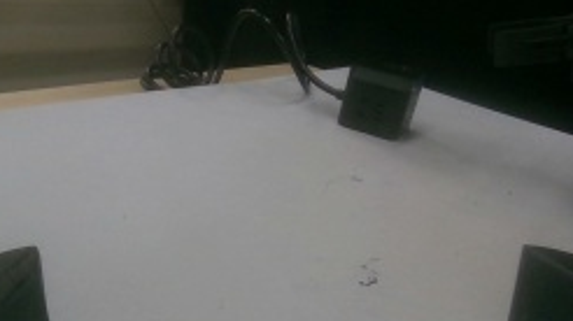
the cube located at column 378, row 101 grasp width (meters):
0.064
